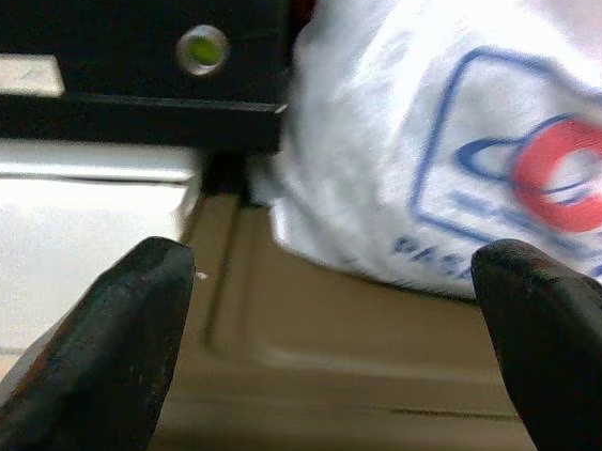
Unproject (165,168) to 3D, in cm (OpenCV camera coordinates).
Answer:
(-9.5, -4.0, 30.7)

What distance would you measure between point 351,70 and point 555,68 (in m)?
0.11

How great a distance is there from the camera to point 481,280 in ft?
0.32

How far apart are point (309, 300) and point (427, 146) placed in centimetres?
11.7

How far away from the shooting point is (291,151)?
306 mm

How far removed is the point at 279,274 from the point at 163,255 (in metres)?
0.21

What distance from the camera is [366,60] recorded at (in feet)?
0.87

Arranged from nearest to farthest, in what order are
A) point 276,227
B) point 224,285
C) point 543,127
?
point 543,127
point 224,285
point 276,227

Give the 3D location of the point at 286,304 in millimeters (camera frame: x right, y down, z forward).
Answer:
(-10, 49, 272)

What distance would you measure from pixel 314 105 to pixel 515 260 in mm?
221

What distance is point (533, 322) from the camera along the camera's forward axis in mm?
77

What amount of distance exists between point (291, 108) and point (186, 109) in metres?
0.07

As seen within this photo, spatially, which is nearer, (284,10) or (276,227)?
(284,10)

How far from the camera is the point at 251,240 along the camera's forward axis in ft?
1.05

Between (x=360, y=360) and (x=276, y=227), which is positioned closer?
(x=360, y=360)

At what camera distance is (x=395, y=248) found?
27.6 cm

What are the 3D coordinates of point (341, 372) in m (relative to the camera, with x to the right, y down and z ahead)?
(0.022, 0.079, 0.235)

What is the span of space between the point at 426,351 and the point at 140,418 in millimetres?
204

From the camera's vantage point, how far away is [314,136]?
0.29 metres

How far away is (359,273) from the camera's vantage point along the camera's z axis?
0.30m

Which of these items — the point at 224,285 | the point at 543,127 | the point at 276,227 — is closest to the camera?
the point at 543,127

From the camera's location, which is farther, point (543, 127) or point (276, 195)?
point (276, 195)

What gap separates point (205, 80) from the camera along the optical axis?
258 millimetres
